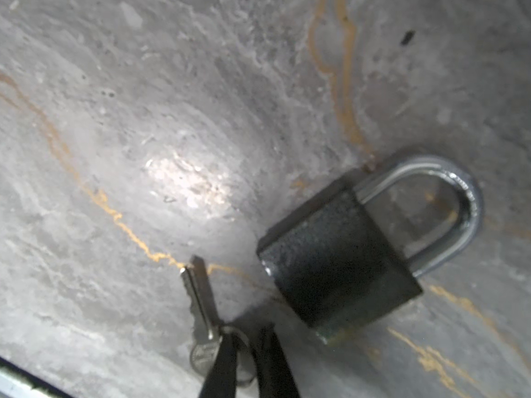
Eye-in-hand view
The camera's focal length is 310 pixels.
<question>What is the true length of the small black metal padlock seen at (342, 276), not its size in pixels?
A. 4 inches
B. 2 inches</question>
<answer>B.</answer>
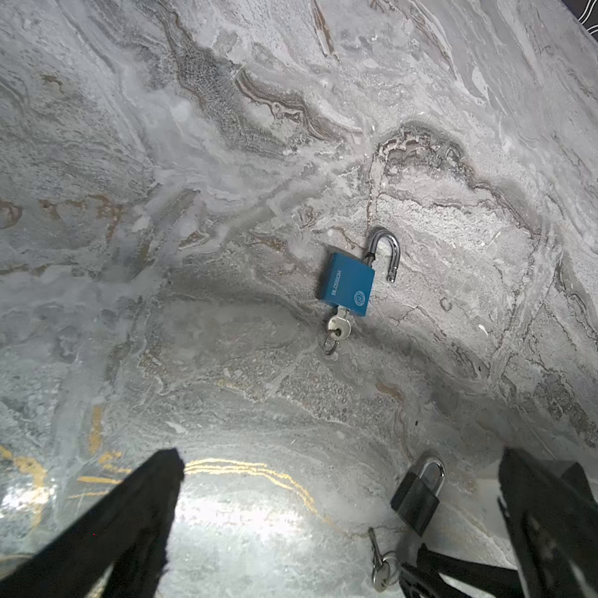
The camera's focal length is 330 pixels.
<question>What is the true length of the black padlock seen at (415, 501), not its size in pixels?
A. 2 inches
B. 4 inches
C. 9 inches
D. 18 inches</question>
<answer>A.</answer>
